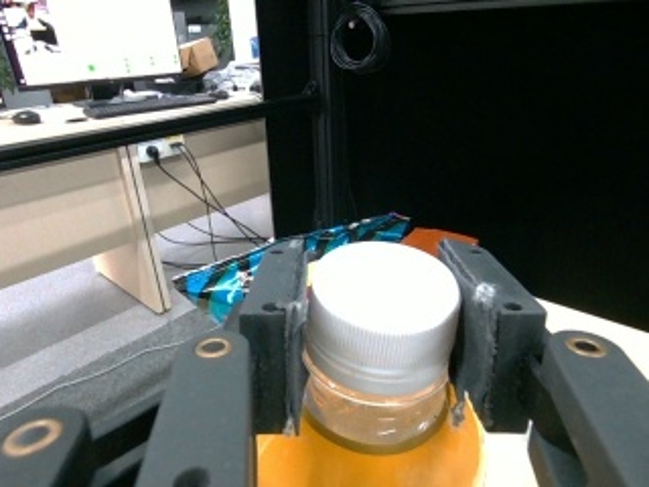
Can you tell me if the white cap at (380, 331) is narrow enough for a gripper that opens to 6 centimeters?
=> Yep
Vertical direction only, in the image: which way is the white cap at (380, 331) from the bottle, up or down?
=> Up
